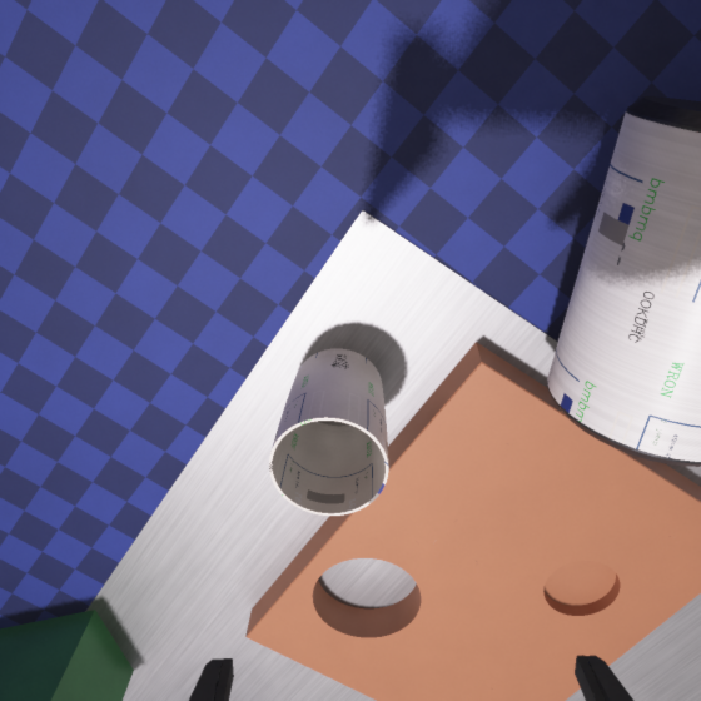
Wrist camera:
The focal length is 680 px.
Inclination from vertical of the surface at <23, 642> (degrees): 0°
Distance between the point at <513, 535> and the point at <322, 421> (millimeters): 102 mm
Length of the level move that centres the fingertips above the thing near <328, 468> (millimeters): 48 mm
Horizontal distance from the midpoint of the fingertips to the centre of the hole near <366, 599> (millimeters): 150 mm
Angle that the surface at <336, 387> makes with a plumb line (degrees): 2°
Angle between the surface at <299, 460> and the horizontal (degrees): 88°
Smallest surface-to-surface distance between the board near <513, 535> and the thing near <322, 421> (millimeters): 15 mm
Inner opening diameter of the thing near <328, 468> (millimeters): 42 mm
